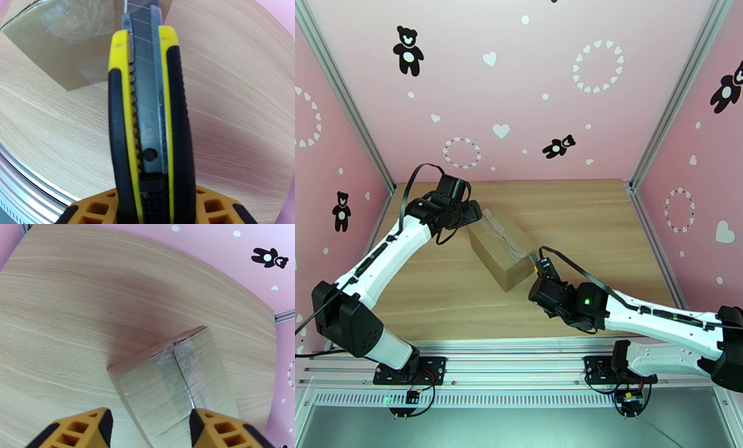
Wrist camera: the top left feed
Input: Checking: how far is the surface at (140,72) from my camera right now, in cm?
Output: Approx. 6 cm
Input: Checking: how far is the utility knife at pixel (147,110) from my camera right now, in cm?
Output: Approx. 6 cm
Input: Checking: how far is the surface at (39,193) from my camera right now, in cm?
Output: Approx. 18 cm
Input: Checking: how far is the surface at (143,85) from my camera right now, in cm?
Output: Approx. 6 cm
